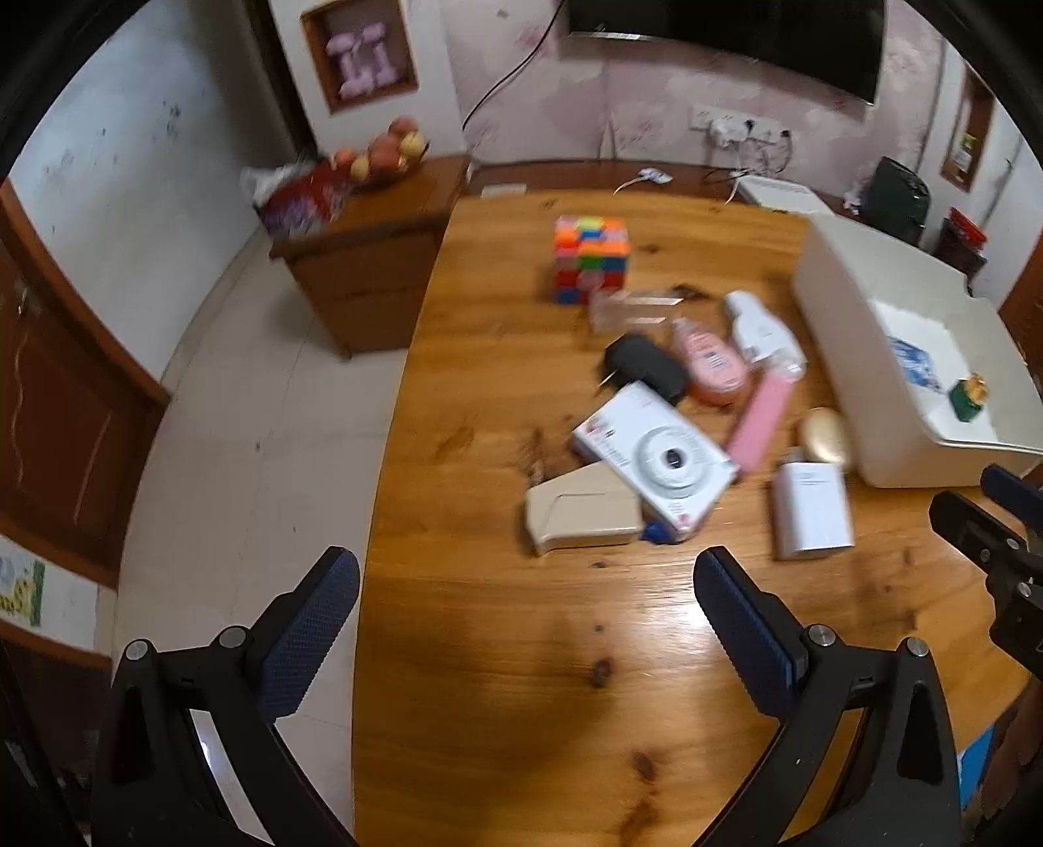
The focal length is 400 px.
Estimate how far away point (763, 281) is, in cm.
31.8
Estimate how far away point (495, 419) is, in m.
0.264
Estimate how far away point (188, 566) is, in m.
0.892
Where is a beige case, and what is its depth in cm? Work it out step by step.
Pixel: (588, 507)
Edges: (526, 515), (637, 499)
Apparent size = √((637 − 526)² + (515 − 499)²) = 112 px
True size ≈ 5.9 cm
Depth = focal length × true size / apparent size = 400 × 5.9 / 112 = 21.1 cm
